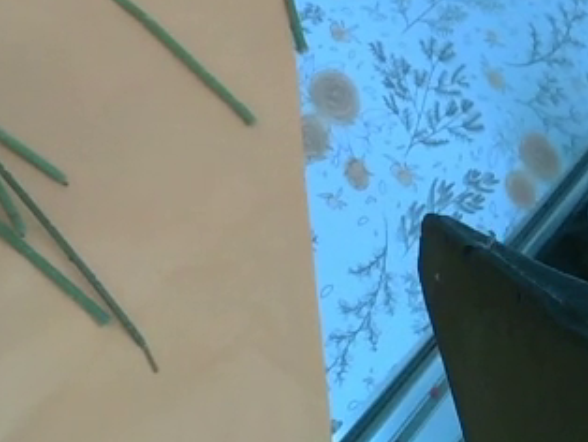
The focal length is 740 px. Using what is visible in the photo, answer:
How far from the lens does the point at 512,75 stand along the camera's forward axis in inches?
23.39

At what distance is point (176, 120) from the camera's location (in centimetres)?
42.3

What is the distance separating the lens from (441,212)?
0.508 meters

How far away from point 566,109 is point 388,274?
0.248 meters

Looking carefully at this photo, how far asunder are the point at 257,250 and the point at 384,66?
182 millimetres

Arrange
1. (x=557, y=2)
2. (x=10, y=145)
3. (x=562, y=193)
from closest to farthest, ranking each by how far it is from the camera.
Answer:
1. (x=10, y=145)
2. (x=562, y=193)
3. (x=557, y=2)

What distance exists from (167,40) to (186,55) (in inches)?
0.58

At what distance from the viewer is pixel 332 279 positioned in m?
0.446

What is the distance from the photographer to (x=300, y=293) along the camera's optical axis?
0.432 metres

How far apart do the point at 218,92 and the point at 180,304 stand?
0.134 m

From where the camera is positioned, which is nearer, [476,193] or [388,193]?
[388,193]

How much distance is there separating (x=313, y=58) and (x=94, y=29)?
153mm

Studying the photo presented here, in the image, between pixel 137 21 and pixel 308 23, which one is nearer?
pixel 137 21

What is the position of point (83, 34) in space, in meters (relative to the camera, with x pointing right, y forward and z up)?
(-0.122, 0.407, 0.108)

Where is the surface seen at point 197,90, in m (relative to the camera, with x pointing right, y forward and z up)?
(-0.058, 0.437, 0.079)

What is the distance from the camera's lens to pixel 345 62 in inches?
19.95

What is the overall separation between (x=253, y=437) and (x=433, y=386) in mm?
124

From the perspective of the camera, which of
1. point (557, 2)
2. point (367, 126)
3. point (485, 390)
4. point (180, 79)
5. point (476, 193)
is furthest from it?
point (557, 2)

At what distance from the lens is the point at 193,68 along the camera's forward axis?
43.8cm

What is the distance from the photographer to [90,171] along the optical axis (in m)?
0.385

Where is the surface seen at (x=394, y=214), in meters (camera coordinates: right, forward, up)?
(0.063, 0.487, 0.005)

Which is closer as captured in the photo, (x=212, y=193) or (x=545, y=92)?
(x=212, y=193)

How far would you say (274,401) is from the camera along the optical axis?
40.3 centimetres
